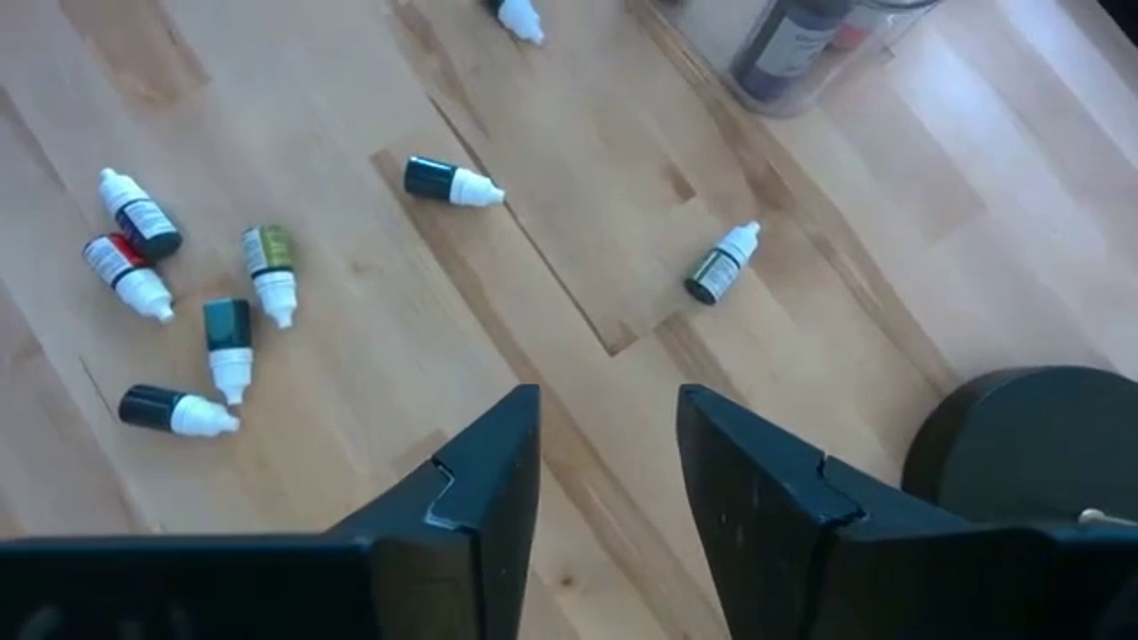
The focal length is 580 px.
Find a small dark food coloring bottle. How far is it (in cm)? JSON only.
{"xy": [164, 409], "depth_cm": 25.4}
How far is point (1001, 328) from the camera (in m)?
0.30
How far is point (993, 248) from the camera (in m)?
0.31
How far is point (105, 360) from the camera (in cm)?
27.2
